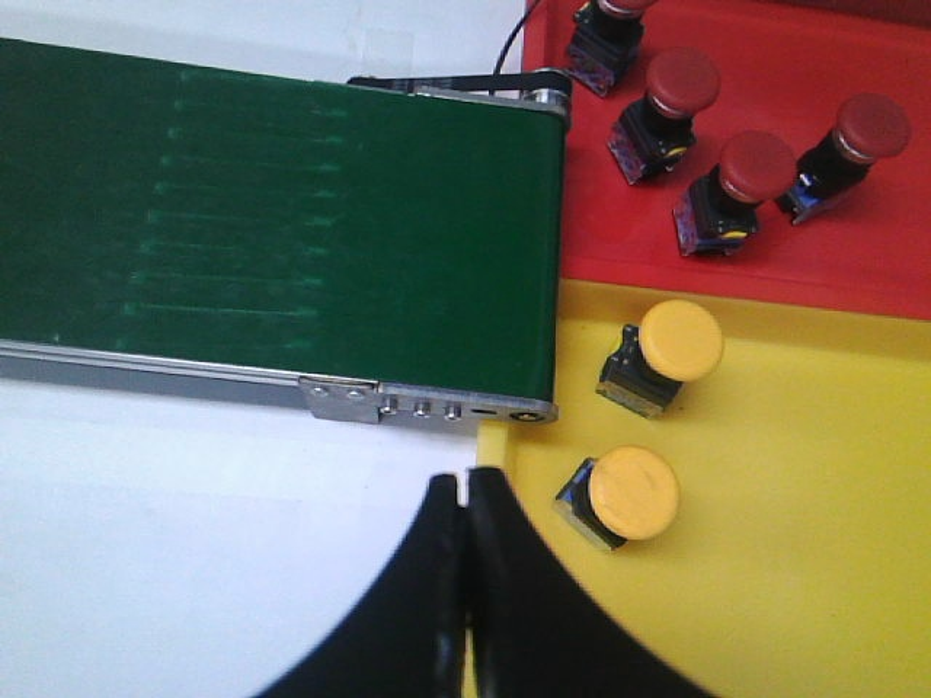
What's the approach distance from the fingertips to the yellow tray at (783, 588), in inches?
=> It's 7.7 in.
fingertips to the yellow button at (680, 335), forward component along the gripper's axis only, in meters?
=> Still 0.201 m.
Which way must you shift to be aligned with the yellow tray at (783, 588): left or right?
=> Right, as far as I can tell.
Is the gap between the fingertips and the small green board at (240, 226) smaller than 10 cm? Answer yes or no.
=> No
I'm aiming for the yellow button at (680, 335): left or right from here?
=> For the yellow button at (680, 335), it's right.
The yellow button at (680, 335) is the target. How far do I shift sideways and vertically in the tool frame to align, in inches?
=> Go 3.7 in to the right and 1.7 in down.
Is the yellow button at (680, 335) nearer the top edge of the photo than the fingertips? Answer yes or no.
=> Yes.
